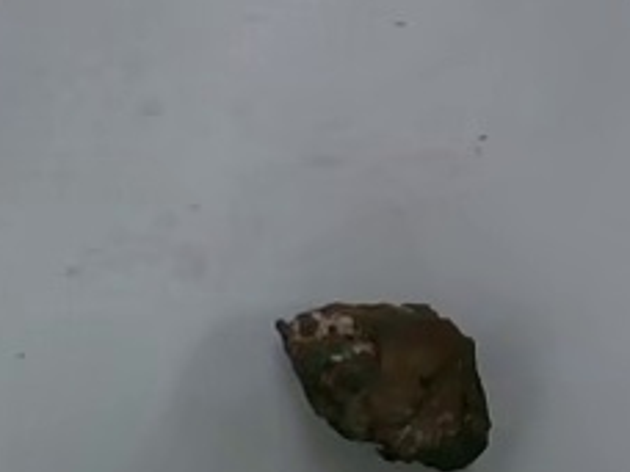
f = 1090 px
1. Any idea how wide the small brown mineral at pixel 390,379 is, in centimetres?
About 2.1 centimetres across.
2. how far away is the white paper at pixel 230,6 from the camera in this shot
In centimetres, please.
Roughly 13.0 centimetres from the viewpoint.
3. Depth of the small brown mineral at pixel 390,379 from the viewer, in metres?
0.121 metres, roughly.
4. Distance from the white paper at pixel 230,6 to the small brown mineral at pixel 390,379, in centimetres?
Just about 4.9 centimetres.
